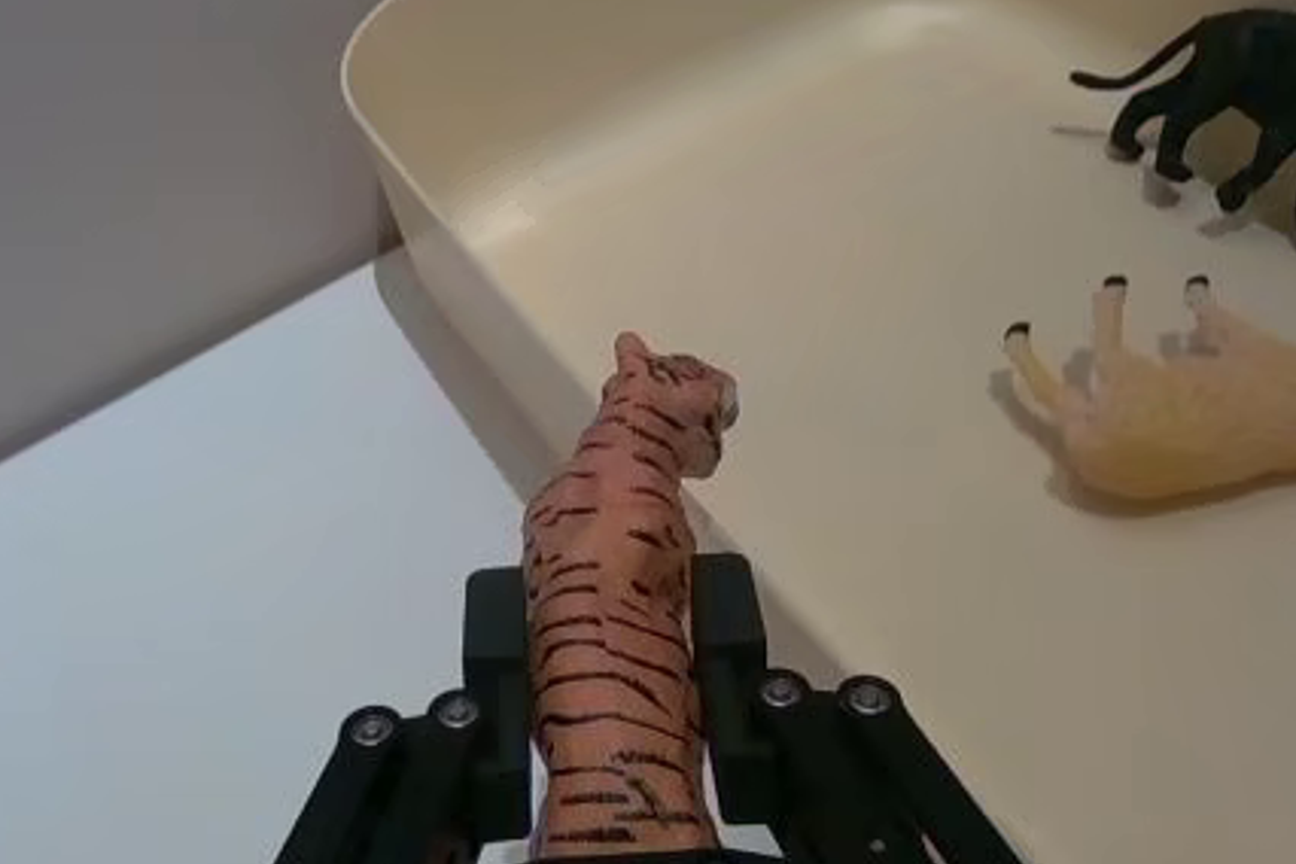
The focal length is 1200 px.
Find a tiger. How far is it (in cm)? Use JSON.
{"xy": [619, 628], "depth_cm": 15.7}
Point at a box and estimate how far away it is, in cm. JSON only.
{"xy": [488, 71], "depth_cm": 36.2}
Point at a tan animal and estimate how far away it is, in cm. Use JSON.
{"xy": [1233, 427], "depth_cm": 27.2}
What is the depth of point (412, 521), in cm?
31.6
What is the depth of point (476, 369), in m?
0.35
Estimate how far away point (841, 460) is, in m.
0.31
